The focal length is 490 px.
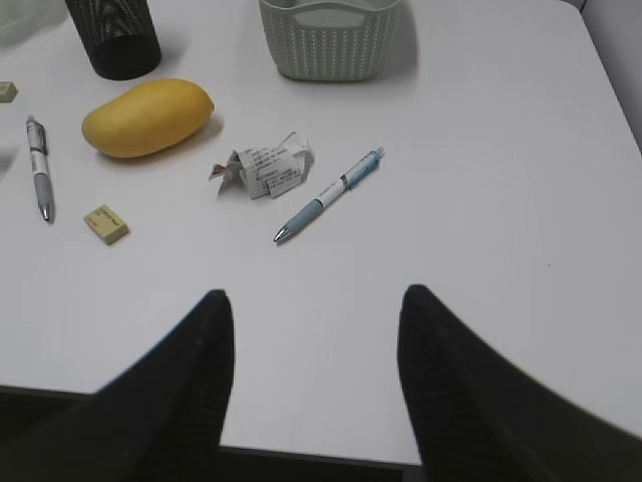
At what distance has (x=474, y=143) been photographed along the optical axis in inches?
18.81

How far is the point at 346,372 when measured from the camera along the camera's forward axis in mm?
340

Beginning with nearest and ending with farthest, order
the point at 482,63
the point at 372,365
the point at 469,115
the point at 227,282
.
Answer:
the point at 372,365 → the point at 227,282 → the point at 469,115 → the point at 482,63

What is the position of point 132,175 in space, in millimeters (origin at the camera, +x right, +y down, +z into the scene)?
(-175, -44, 454)

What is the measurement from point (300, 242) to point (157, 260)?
115 mm

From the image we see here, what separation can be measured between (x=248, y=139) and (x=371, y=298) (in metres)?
0.21

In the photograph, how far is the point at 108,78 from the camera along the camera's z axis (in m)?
0.54

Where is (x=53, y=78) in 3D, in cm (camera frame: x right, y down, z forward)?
(-29.3, -15.7, 54.1)

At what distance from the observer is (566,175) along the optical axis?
45.2 centimetres

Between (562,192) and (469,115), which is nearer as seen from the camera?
(562,192)

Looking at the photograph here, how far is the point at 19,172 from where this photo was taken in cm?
45.7

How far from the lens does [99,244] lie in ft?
1.33

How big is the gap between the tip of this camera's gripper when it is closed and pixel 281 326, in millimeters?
247

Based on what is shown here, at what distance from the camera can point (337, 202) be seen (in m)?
0.43

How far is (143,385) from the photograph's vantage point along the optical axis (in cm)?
7.8

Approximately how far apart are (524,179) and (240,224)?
25.8cm

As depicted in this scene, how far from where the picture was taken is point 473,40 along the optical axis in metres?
0.58

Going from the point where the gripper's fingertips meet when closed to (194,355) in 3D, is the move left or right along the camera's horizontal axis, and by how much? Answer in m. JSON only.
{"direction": "left", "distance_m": 0.022}

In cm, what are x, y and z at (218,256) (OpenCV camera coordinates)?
(-8.5, 2.7, 39.9)

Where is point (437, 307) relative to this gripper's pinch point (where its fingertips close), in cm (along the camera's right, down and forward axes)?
(2.6, -0.7, -1.6)

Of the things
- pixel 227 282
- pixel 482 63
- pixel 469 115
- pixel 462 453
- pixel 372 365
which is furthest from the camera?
pixel 482 63

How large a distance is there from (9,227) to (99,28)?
21.9cm

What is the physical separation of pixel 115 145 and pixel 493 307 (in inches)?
13.53

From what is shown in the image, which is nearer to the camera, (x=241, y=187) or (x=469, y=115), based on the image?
(x=241, y=187)

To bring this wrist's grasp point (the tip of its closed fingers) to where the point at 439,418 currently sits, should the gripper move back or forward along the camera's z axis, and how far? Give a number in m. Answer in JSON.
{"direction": "back", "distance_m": 0.030}

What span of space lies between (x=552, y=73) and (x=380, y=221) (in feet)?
0.93
